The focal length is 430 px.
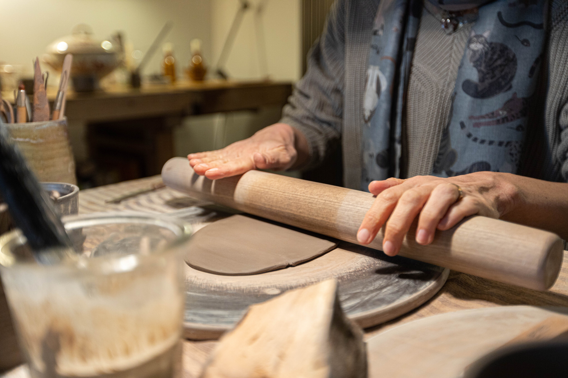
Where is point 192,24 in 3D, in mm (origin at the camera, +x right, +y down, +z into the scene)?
(-788, -1414, 3693)

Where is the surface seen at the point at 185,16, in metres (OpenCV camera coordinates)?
(-0.84, -1.46, 3.63)

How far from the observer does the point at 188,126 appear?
385cm

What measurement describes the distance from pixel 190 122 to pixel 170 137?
3.71ft

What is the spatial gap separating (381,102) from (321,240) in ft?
1.95

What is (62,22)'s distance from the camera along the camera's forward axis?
3037 mm

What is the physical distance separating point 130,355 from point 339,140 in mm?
1217

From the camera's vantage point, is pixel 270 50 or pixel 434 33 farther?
pixel 270 50

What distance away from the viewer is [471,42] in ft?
3.33

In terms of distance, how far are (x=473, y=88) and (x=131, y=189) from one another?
0.86 metres

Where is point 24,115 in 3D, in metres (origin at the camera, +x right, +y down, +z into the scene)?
(-0.42, -0.12, 0.70)

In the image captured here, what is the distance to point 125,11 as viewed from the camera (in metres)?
3.28

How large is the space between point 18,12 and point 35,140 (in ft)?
9.06

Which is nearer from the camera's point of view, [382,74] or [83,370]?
[83,370]

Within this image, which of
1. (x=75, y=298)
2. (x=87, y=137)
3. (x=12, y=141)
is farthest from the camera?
(x=87, y=137)

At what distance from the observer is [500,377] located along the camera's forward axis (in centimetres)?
33

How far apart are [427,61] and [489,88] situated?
0.19 m

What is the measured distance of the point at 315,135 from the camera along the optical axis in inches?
52.1

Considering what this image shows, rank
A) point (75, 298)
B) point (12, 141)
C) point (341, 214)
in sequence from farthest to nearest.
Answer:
point (341, 214) → point (12, 141) → point (75, 298)

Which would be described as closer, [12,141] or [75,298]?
[75,298]

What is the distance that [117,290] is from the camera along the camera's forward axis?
0.89 feet

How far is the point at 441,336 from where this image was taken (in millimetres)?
417

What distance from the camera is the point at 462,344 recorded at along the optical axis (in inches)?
15.8
